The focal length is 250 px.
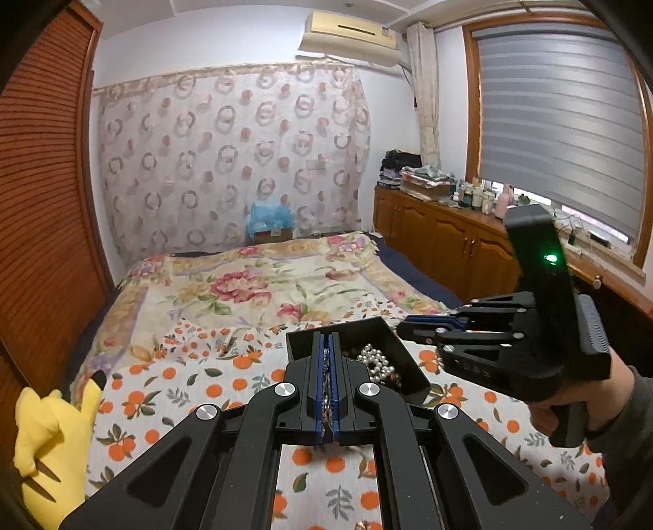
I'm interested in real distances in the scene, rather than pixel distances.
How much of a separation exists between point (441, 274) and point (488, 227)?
20.34 inches

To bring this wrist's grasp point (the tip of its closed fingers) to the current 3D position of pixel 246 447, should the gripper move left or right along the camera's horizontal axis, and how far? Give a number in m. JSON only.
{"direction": "left", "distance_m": 0.020}

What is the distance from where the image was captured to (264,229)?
1.90 m

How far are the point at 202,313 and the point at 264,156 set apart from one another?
4.709ft

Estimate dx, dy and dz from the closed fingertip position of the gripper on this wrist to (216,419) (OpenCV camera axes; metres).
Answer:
(-0.033, 0.008, -0.069)

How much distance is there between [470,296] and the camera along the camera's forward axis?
1403mm

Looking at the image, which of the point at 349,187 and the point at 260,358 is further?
the point at 349,187

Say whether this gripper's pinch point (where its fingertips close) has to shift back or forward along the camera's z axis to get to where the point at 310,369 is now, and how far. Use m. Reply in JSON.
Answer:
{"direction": "back", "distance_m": 0.038}

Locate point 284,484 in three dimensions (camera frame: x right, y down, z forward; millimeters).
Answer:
(-40, 197, 175)

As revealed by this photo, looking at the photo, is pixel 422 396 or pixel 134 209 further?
pixel 134 209

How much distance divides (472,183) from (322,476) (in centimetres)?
207.2

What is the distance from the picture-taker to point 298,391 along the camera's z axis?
0.259 ft

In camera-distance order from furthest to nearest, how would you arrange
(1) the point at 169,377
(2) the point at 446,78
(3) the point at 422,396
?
(2) the point at 446,78 > (1) the point at 169,377 > (3) the point at 422,396

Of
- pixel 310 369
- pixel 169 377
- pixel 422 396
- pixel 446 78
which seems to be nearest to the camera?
pixel 310 369

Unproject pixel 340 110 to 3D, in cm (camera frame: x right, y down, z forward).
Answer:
(12.4, -139.9, 176.3)

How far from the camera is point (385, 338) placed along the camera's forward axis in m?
0.31

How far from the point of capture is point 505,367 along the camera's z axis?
4.15 inches

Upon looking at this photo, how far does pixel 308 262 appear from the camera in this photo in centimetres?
125.3

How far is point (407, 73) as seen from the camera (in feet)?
5.76

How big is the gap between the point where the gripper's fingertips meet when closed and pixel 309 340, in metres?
0.18

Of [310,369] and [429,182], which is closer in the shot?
[310,369]

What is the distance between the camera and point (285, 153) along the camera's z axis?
1827mm

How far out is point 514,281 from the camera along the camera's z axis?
3.516 feet

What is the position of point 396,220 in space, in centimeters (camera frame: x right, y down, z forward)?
(59.7, -48.4, 204.0)

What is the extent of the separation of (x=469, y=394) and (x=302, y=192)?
6.513 feet

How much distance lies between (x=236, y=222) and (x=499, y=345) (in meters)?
2.05

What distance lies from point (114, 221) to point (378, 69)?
8.732 ft
